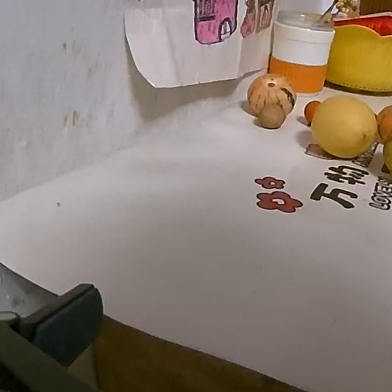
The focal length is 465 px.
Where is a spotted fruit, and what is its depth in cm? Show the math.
Position in the image: (270, 92)
Edges: (247, 93), (295, 97)
Span in the image = √((295 - 247)² + (97 - 93)²) = 48 px
Actual span ≈ 5.0 cm
Depth = focal length × actual span / span in the image = 465 × 5.0 / 48 = 48.4 cm
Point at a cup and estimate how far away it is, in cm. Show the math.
Position in the image: (300, 49)
Edges: (271, 48), (328, 56)
Span in the image = √((328 - 271)² + (56 - 48)²) = 58 px
Actual span ≈ 7.6 cm
Depth = focal length × actual span / span in the image = 465 × 7.6 / 58 = 60.9 cm
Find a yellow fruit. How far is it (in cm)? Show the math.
Position in the image: (344, 125)
Edges: (311, 135), (376, 119)
Span in the image = √((376 - 311)² + (135 - 119)²) = 67 px
Actual span ≈ 5.7 cm
Depth = focal length × actual span / span in the image = 465 × 5.7 / 67 = 39.6 cm
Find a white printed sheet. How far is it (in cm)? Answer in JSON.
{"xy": [221, 243], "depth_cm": 24.7}
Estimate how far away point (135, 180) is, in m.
0.30
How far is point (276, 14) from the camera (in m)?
0.60
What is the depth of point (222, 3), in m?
0.43
